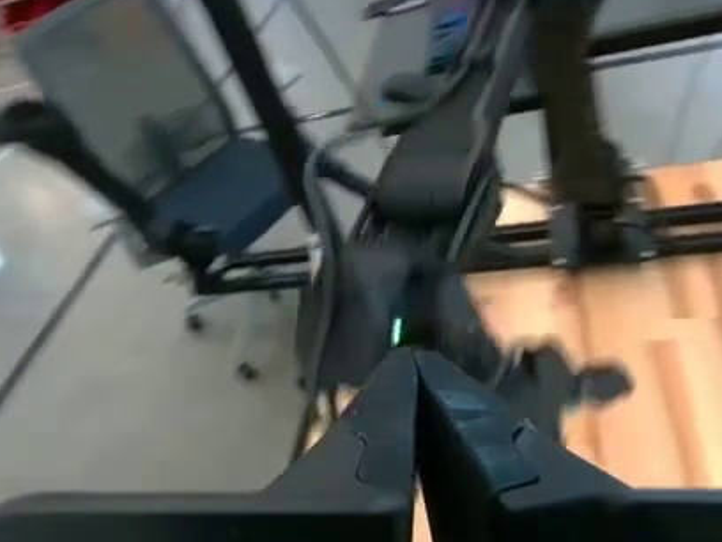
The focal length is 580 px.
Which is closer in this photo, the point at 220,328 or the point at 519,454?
the point at 519,454

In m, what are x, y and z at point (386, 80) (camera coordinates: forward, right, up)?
(1.119, 0.050, 0.372)

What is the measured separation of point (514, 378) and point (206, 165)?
1758mm

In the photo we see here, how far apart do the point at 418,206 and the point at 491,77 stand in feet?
0.350

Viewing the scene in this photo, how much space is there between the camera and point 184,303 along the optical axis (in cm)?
229.8

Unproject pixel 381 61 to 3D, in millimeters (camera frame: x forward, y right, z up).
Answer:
(1234, 44, 452)

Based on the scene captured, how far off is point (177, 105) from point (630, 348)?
5.141ft

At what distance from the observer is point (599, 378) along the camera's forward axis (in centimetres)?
35.0

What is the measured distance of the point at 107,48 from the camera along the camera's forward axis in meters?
1.622

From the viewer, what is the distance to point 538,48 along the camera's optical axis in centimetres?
51.5

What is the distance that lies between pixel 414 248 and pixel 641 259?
0.507 metres

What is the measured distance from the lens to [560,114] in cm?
59.0

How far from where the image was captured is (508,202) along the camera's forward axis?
2.923ft

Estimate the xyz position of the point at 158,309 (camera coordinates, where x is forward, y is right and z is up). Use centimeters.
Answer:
(233.2, -82.6, -15.5)

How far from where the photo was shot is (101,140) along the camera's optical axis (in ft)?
5.426

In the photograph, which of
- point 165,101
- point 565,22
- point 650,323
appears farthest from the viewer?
point 165,101

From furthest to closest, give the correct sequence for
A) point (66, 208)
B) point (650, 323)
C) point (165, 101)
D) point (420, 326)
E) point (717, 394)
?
point (66, 208) > point (165, 101) > point (650, 323) > point (717, 394) > point (420, 326)

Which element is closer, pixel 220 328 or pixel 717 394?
pixel 717 394

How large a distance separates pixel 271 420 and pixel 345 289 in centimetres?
155.8

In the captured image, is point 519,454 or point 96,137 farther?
point 96,137

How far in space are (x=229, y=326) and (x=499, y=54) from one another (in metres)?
1.867

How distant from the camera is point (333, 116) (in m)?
2.982

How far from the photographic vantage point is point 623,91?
253.3cm
